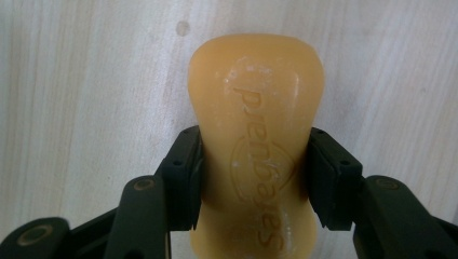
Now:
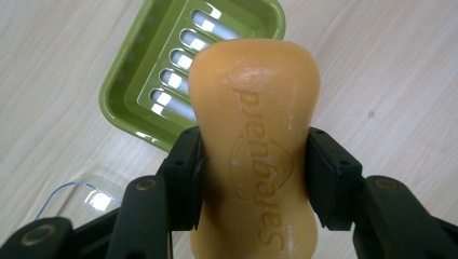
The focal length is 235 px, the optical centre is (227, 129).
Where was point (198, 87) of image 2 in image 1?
moved
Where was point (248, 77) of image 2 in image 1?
moved
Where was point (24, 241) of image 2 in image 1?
on the gripper
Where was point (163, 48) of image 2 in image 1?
out of view
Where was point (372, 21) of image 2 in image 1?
out of view
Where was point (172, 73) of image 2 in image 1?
out of view
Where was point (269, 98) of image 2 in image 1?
moved
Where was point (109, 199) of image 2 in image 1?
out of view
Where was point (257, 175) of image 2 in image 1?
moved
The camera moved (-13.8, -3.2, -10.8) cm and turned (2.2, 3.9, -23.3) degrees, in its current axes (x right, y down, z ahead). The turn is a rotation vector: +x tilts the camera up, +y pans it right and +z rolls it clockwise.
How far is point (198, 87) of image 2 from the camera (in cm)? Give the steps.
Match in image 1: it moved, so can't triangulate
Depth ≈ 7.9 cm
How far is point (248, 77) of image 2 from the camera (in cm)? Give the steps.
Match in image 1: it moved, so can't triangulate
Depth ≈ 7.3 cm
